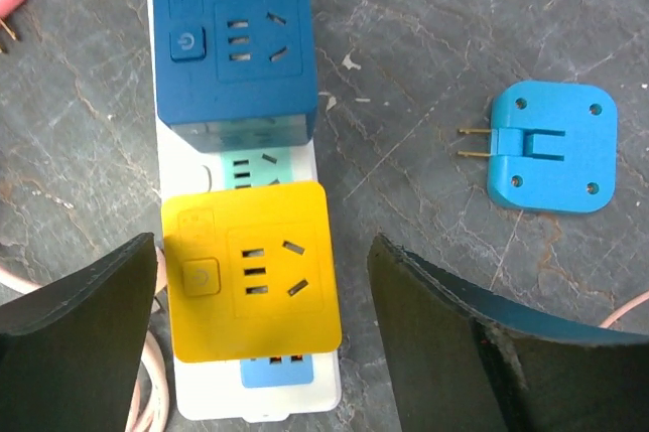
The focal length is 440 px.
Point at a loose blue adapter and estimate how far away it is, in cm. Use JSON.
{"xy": [552, 147], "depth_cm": 21.5}
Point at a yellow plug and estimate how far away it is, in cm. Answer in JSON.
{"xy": [250, 271], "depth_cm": 15.2}
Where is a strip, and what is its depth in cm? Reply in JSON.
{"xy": [245, 402], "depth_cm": 20.3}
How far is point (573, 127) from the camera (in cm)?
21.5
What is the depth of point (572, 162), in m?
0.213
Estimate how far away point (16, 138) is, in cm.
26.1
